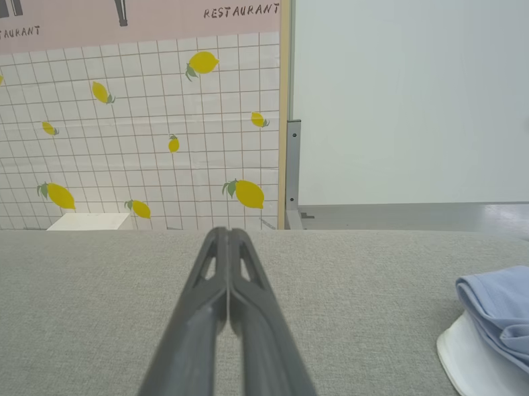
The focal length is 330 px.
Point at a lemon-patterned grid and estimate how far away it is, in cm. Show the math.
Pixel: (35, 131)
Opposite edges: (67, 48), (75, 211)
Size in pixels = sqrt((75 - 67)^2 + (211 - 48)^2) = 163 px
True size: about 46.9 cm
Distance from the camera = focal length * true size / size in pixels = 330 * 46.9 / 163 = 95.0 cm
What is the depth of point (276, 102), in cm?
82.6
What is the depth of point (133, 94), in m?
0.861
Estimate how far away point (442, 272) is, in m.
0.345
